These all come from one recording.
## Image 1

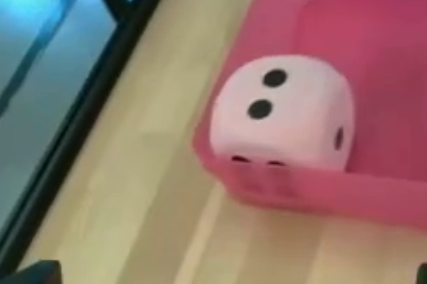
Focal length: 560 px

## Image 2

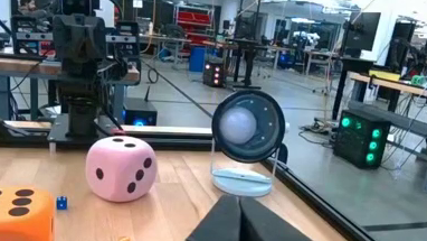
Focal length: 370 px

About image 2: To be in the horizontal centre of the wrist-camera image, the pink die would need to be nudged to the right.
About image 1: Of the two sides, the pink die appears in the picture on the right.
